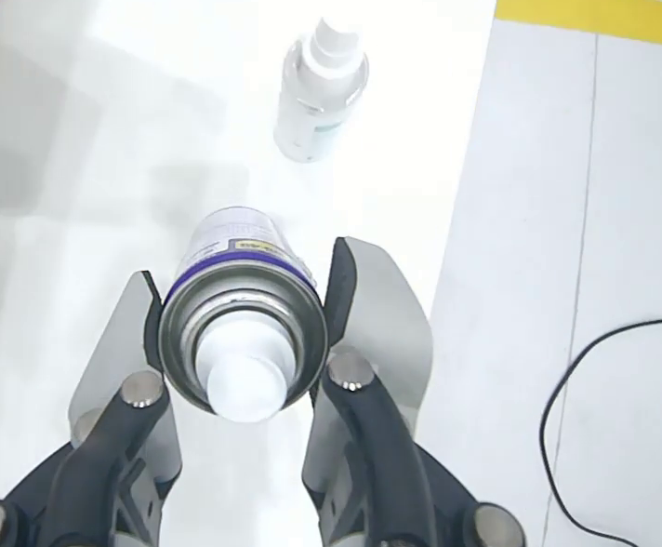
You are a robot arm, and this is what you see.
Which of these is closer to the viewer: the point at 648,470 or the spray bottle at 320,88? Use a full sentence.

Comparing the point at 648,470 with the spray bottle at 320,88, the nearer to the camera is the spray bottle at 320,88.

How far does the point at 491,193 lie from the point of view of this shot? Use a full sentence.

Relative to the camera, the point at 491,193 sits at a depth of 37.9 in.

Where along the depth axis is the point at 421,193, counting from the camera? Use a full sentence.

The z-distance from the camera to the point at 421,193 is 12.4 in.

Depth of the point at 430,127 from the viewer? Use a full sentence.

Looking through the camera, the point at 430,127 is about 12.3 in away.

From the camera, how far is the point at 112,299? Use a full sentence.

The point at 112,299 appears at a camera distance of 11.1 in.

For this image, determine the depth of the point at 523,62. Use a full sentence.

The point at 523,62 has a depth from the camera of 38.1 in.

